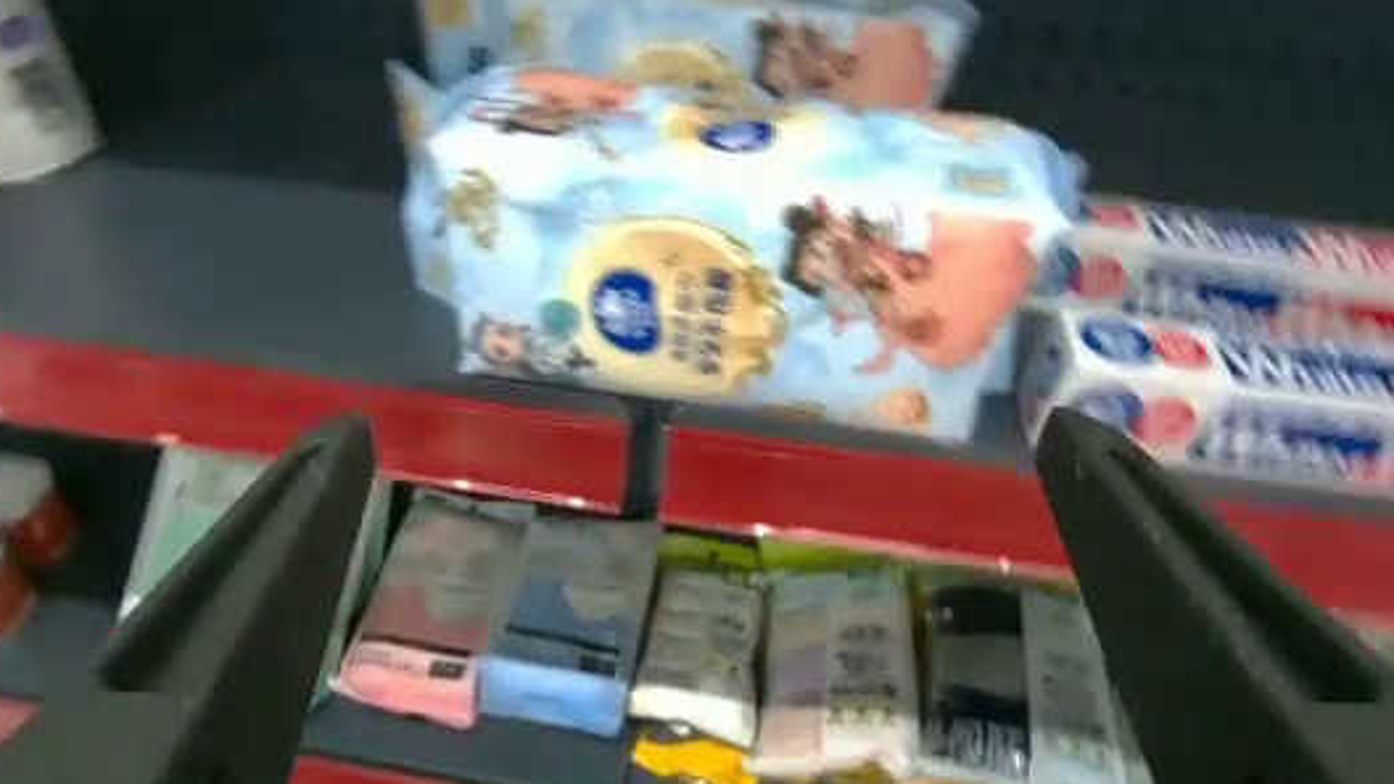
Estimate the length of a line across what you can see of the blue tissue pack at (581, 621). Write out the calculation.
Actual span ≈ 10.9 cm
Opposite edges: (513, 607), (639, 633)
Span in the image = √((639 − 513)² + (633 − 607)²) = 129 px
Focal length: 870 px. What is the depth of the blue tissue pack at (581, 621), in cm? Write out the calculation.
Distance = focal length × actual span ÷ span in the image = 870 × 10.9 ÷ 129 = 73.5 cm
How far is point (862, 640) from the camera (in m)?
0.686
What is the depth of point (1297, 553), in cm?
32.8
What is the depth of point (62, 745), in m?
0.073
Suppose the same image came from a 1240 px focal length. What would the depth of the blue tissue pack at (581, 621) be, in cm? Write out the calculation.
Distance = focal length × actual span ÷ span in the image = 1240 × 10.9 ÷ 129 = 104.8 cm
